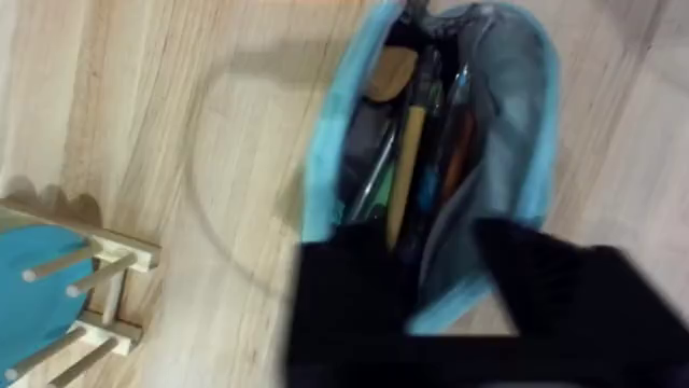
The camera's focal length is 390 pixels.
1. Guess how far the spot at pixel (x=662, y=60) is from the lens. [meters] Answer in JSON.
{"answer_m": 0.249}
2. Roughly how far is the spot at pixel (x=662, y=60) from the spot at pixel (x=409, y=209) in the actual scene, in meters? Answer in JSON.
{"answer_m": 0.188}
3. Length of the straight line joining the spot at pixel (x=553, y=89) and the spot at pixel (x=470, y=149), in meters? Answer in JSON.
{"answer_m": 0.055}
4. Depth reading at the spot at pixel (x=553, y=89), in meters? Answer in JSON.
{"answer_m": 0.173}
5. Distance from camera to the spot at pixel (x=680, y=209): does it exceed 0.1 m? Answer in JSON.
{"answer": true}
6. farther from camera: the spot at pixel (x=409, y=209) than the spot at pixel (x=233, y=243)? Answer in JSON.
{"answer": false}
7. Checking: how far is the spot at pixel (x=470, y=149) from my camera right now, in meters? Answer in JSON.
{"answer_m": 0.220}
